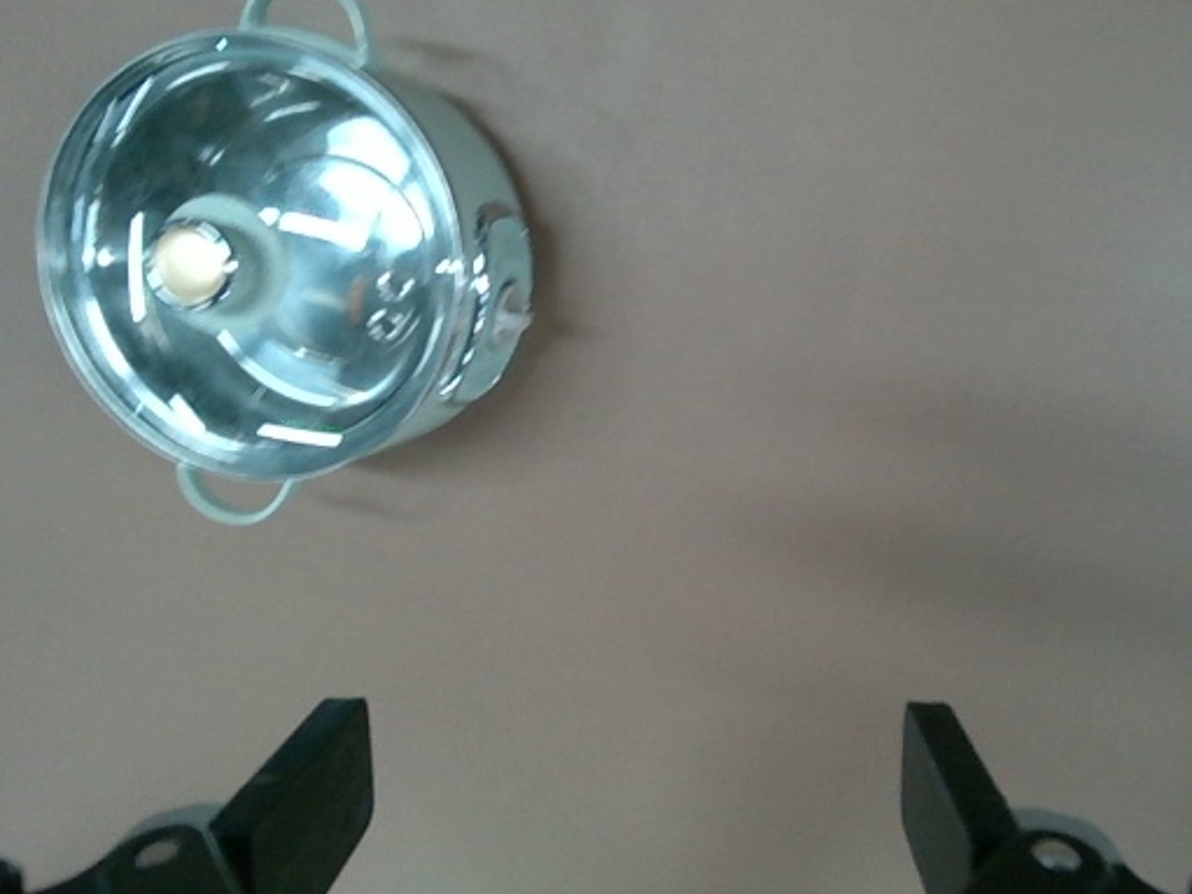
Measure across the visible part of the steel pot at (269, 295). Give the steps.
True span ≈ 24.1 cm
Edges: (155, 50), (396, 442)
Span in pixels = sqrt((396 - 155)^2 + (442 - 50)^2) = 460 px
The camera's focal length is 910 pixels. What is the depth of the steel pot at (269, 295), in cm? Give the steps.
Distance from the camera = focal length * true span / span in pixels = 910 * 24.1 / 460 = 47.7 cm
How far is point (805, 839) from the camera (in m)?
0.663
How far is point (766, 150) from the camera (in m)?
0.583
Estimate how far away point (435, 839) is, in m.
0.691
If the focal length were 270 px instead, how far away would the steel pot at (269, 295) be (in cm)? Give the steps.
Distance from the camera = focal length * true span / span in pixels = 270 * 24.1 / 460 = 14.1 cm
